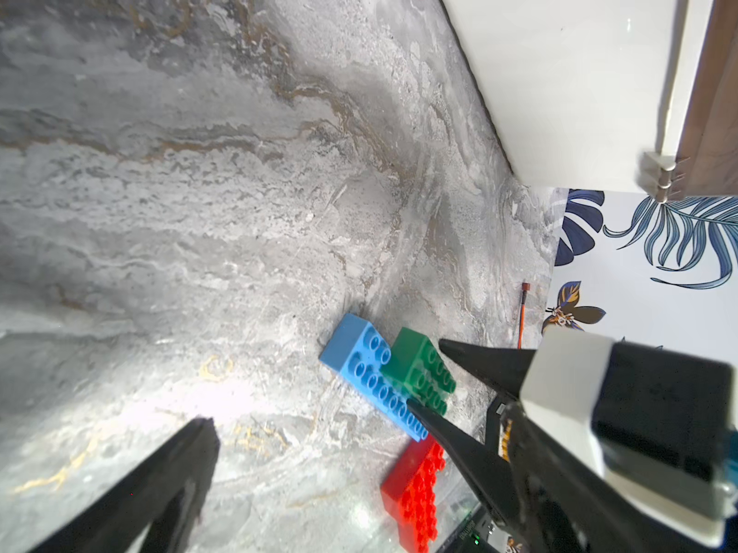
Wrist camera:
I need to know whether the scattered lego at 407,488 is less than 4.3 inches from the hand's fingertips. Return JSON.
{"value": false}

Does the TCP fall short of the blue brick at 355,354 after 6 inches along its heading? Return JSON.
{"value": false}

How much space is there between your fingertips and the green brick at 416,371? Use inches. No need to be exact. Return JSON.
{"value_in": 4}

